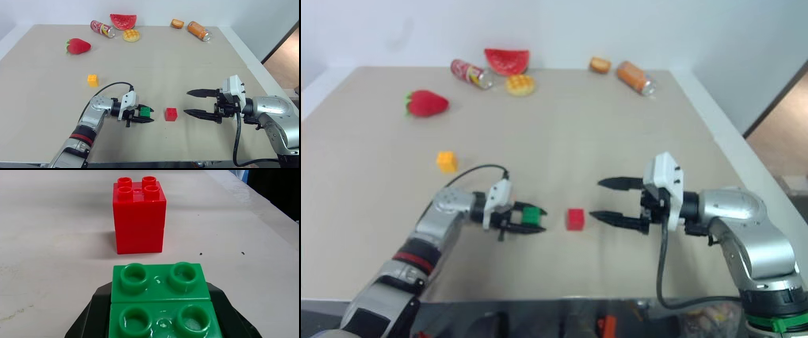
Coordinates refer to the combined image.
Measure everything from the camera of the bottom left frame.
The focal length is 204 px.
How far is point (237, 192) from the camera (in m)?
0.220
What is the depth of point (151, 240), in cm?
13.2
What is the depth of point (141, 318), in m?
0.064
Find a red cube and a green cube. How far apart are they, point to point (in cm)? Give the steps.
Red cube: at (139, 216), depth ≈ 11.9 cm
Green cube: at (163, 322), depth ≈ 6.4 cm
Offset in the image plane ≈ 5.0 cm
Depth offset = 11.9 - 6.4 = 5.5 cm
Distance = √(offset in the image plane² + depth offset²) = √(5.0² + 5.5²) = 7.4 cm
